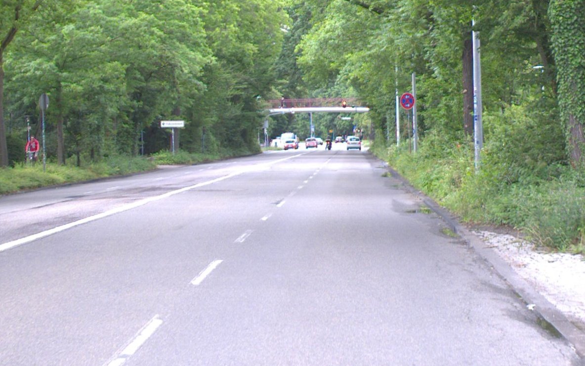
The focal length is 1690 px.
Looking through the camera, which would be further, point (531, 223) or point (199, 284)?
point (531, 223)

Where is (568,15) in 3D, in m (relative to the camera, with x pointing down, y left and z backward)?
(-2.23, -3.70, -22.57)

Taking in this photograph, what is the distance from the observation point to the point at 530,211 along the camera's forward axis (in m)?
21.9

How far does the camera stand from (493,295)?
15043 millimetres

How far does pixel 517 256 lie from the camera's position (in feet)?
62.2

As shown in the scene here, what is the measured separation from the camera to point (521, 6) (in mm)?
24360

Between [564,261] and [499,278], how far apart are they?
1422mm

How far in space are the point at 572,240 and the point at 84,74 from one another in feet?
167

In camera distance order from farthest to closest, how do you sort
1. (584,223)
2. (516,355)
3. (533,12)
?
1. (533,12)
2. (584,223)
3. (516,355)

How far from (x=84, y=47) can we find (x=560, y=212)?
49826 millimetres

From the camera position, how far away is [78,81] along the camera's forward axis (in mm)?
70803

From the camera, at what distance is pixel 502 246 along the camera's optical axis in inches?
808

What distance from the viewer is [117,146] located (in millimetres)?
76197

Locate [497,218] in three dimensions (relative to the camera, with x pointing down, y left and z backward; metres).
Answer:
(0.51, -2.97, -24.48)

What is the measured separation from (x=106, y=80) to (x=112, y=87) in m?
0.93

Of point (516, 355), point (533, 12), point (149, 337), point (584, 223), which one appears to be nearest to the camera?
point (516, 355)

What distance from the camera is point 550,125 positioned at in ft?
93.5

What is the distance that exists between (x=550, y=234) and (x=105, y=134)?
5668cm

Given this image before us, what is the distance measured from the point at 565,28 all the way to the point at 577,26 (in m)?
2.10

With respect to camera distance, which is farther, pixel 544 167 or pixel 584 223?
pixel 544 167

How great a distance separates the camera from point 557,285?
15853mm

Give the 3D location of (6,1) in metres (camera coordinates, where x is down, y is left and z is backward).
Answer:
(-5.76, 9.14, -54.41)

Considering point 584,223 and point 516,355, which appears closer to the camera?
point 516,355
